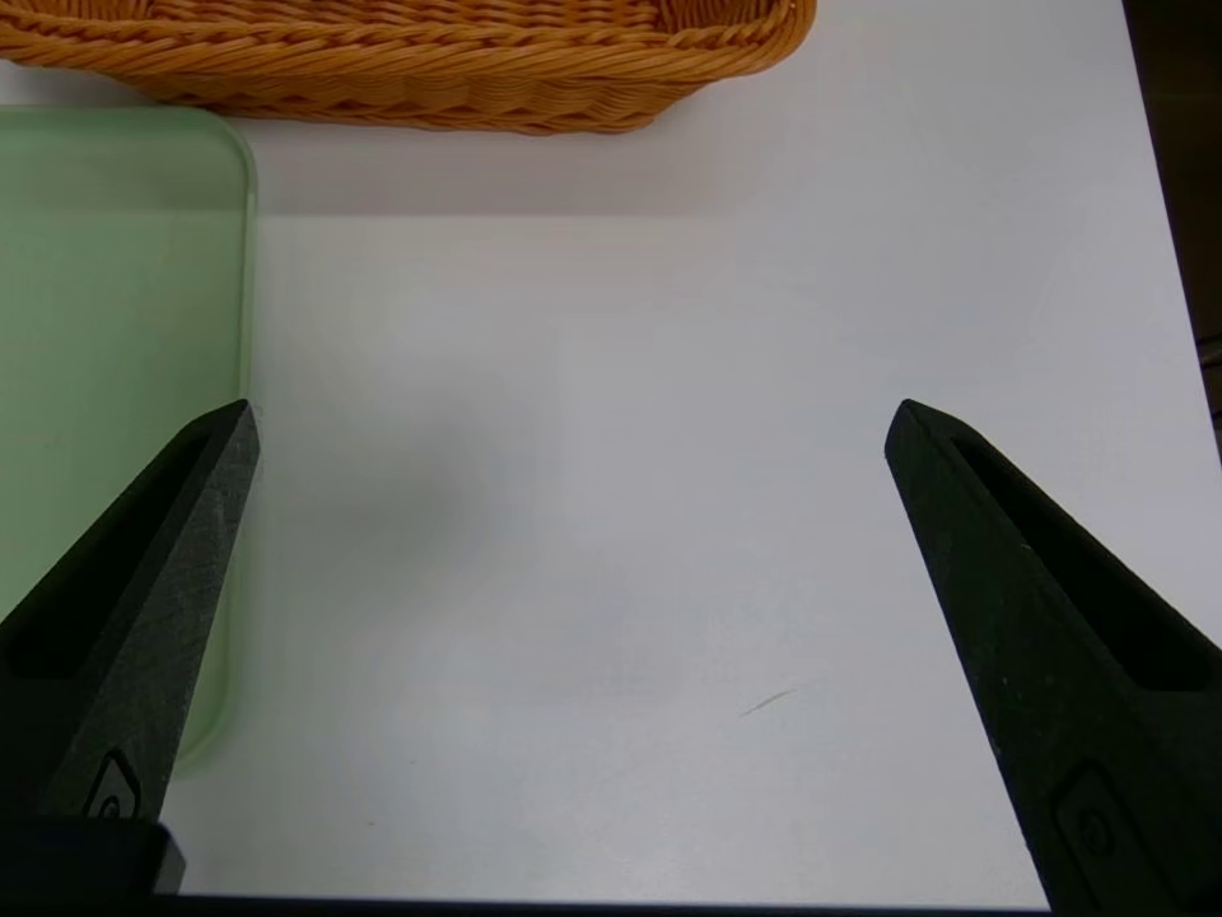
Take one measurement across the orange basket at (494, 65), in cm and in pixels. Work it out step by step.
Physical size ≈ 24.7 cm
Edge pixels: (47, 66), (766, 66)
Size in the image = 766 - 47 = 719 px
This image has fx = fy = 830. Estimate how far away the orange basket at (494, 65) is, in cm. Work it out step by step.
Distance = focal length · physical size / size in the image = 830 · 24.7 / 719 = 28.5 cm
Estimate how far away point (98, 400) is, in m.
0.332
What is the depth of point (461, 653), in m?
0.316
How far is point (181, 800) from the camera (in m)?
0.299
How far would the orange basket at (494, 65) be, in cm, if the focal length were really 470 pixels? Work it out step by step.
Distance = focal length · physical size / size in the image = 470 · 24.7 / 719 = 16.1 cm
